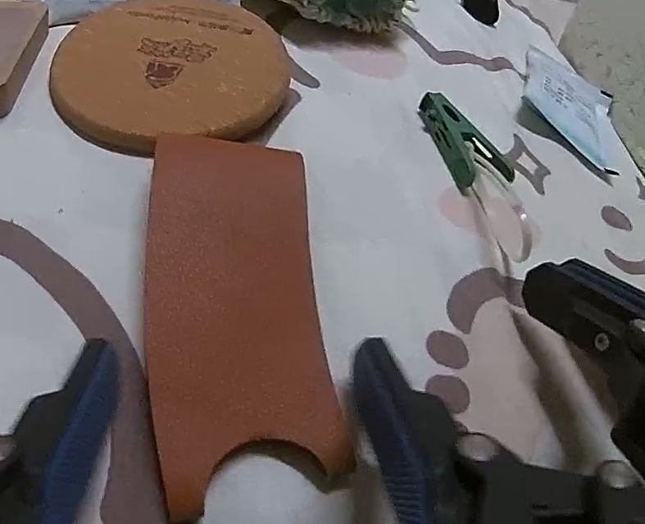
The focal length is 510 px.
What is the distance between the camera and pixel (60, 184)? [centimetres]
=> The depth is 14.4 centimetres.
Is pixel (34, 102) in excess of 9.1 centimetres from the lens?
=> Yes.
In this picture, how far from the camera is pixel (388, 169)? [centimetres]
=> 19.0 centimetres or so.
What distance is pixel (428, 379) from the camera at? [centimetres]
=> Roughly 14.3 centimetres from the viewpoint.
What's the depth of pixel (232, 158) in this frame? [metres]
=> About 0.144 metres.
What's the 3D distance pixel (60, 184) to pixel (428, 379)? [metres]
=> Looks like 0.129 metres.
